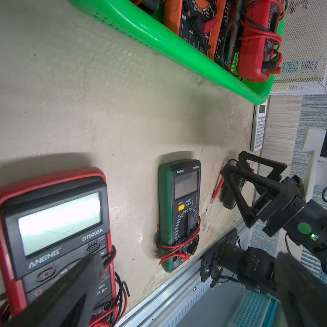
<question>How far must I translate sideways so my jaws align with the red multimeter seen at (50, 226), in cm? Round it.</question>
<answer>12 centimetres left.</answer>
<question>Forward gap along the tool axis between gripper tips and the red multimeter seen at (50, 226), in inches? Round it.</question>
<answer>2 inches.</answer>
